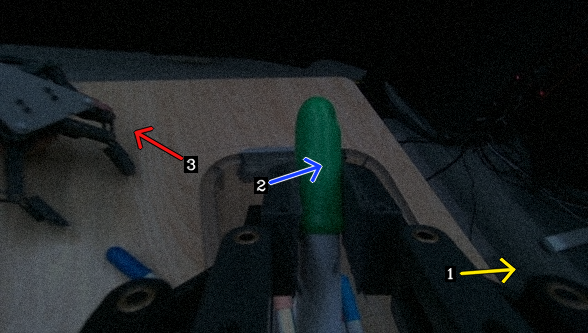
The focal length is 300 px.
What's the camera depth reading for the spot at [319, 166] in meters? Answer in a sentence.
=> The spot at [319, 166] sits about 0.10 m away.
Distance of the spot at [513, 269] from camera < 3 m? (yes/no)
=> yes
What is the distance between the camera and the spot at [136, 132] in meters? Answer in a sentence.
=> The spot at [136, 132] sits about 0.39 m away.
